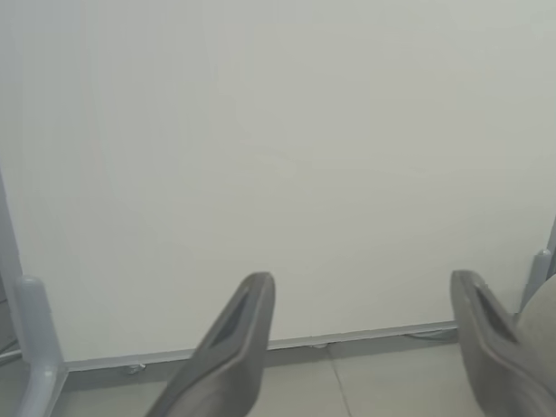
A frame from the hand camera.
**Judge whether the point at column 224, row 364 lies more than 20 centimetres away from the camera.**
no

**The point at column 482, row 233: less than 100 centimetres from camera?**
yes

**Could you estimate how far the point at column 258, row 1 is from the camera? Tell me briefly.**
Looks like 60.0 centimetres.

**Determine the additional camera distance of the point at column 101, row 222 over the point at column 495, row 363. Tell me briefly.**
61.7 centimetres more distance.

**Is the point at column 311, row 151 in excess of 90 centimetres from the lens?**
no

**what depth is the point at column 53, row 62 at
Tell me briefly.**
Maybe 59.8 centimetres.

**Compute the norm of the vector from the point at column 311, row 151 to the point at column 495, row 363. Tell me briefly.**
Around 63.2 centimetres, point to point.

